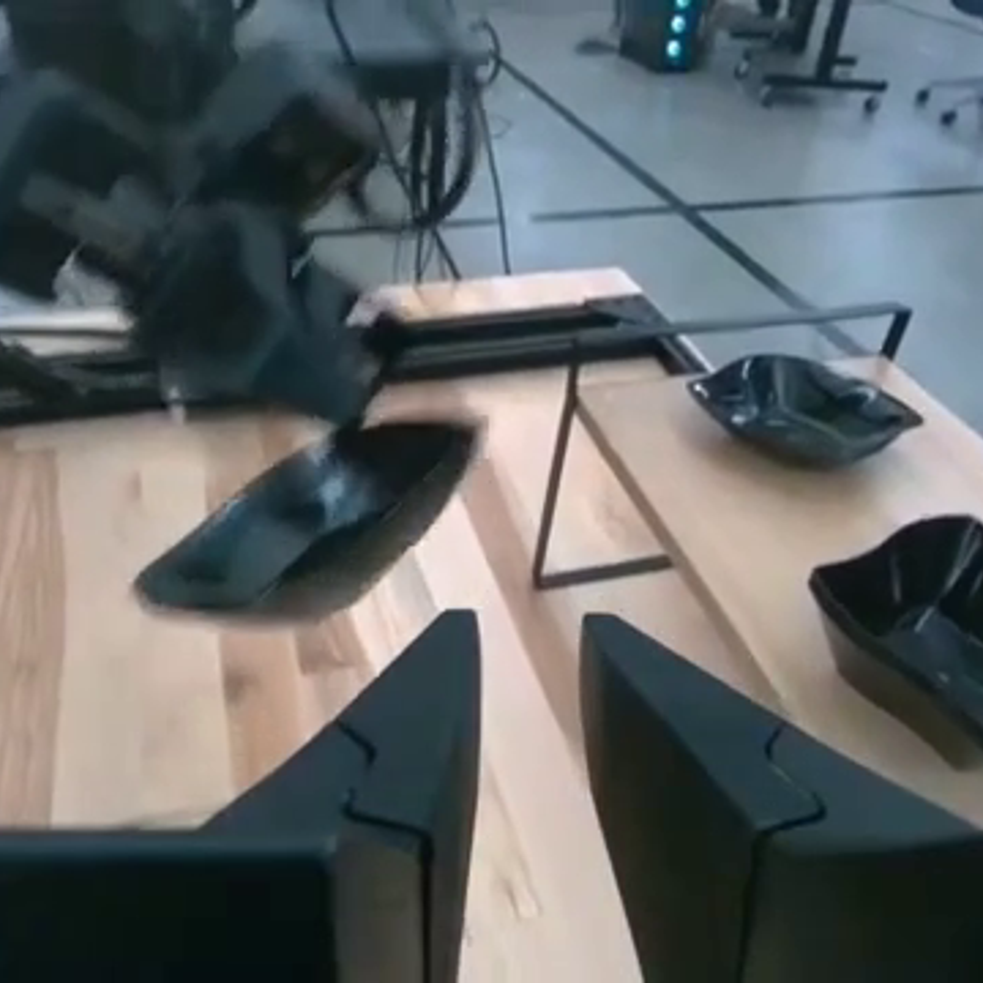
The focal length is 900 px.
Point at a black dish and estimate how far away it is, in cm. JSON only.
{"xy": [981, 645], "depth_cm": 34.1}
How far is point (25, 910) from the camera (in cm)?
3.7
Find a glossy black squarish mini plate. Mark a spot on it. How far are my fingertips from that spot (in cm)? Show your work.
Where the fingertips would meet: pixel (531, 646), depth: about 10.9 cm
Glossy black squarish mini plate: pixel (296, 547), depth: about 23.5 cm
Ahead = object depth - fingertip depth = 23.5 - 10.9 = 12.6 cm
Right of the fingertips: about -5.0 cm
Down from the fingertips: about -0.5 cm
Distance = sqrt(ahead^2 + right^2 + down^2) = sqrt(12.6^2 + (-5.0)^2 + (-0.5)^2) = 13.6 cm
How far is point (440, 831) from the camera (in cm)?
6.4
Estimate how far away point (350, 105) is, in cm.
31.7
